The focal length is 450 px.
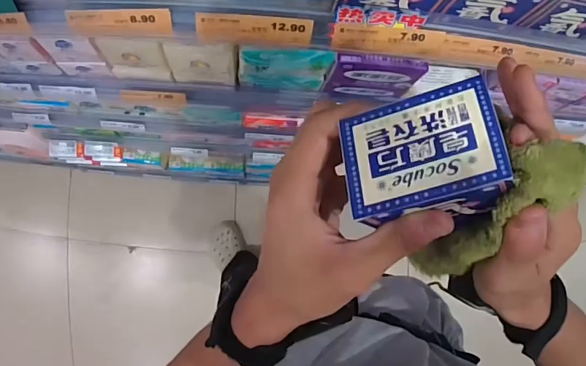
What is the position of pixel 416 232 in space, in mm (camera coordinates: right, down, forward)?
(59, 25, 214)

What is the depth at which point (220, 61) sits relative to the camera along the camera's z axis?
0.47 m

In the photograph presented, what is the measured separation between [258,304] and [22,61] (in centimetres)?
43.3

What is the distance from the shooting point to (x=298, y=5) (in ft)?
1.02

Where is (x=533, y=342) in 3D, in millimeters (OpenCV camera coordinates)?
(171, 125, 283)

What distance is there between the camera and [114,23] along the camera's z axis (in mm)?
316

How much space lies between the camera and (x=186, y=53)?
1.487 feet

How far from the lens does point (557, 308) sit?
28.7cm

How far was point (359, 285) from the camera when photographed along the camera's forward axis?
0.23m

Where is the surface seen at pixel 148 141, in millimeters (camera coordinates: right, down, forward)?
(-350, -92, 1047)

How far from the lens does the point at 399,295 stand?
536 mm

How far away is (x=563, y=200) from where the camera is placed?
174 mm

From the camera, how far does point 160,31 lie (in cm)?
32.7
